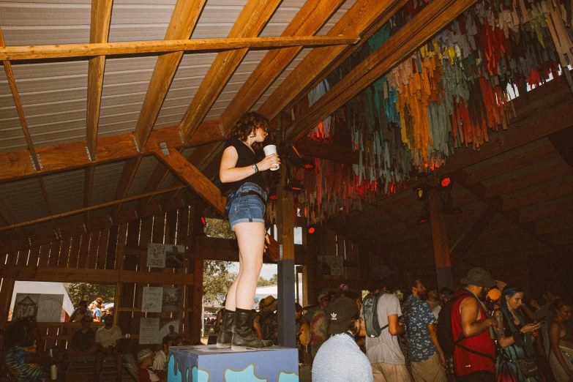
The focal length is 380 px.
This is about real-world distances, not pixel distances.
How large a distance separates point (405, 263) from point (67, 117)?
12.6m

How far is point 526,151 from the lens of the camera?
819 centimetres

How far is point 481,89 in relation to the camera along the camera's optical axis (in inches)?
180

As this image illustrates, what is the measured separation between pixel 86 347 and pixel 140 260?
2652 mm

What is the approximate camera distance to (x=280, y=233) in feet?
15.8

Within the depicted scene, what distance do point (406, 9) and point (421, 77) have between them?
0.66 meters

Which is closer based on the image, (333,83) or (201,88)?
(201,88)

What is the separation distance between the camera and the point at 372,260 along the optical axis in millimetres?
14016

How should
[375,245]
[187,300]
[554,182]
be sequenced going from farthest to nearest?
1. [375,245]
2. [187,300]
3. [554,182]

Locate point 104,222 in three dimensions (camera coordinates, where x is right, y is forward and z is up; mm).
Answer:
(-4700, 9781, -821)

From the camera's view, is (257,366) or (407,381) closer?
(257,366)

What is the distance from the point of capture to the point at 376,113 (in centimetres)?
477

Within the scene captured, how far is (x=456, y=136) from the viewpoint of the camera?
4.89 m

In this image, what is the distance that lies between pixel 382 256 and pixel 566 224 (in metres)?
6.07

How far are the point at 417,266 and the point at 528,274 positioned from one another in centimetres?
386

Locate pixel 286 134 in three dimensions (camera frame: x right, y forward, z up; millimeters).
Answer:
(0, 5102, 763)

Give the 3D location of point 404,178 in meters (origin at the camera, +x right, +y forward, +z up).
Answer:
(2.19, 7.04, 0.24)

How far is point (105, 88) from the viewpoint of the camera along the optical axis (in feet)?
11.1

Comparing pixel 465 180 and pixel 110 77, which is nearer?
pixel 110 77

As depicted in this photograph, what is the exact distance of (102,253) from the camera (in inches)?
383

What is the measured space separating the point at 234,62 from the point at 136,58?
2.59 ft

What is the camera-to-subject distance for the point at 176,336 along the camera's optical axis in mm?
7078

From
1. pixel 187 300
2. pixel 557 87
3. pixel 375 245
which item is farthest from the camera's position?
pixel 375 245
